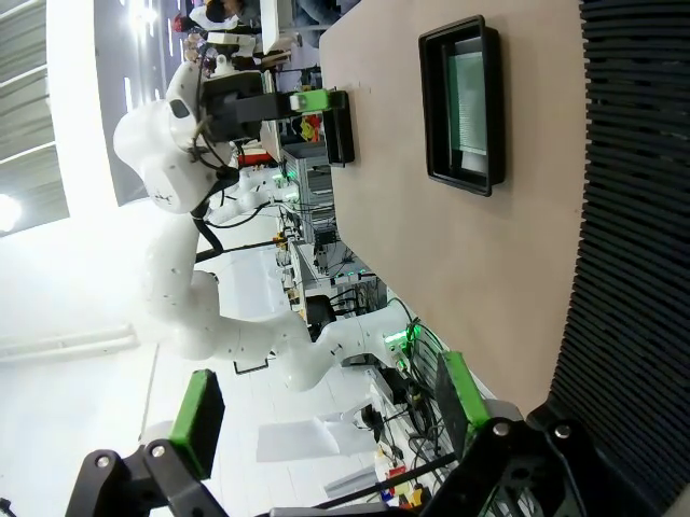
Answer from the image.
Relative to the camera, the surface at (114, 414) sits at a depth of 3.18 meters.
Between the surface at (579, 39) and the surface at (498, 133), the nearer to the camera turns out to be the surface at (579, 39).
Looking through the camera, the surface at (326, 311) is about 3.46 meters away.
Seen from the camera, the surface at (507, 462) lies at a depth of 0.08 meters.
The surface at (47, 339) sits 3.71 meters from the camera.
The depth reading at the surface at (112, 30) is 3.21 meters.
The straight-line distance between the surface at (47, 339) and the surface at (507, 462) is 5.22 meters.
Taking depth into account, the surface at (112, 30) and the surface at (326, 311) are 3.87 meters apart.
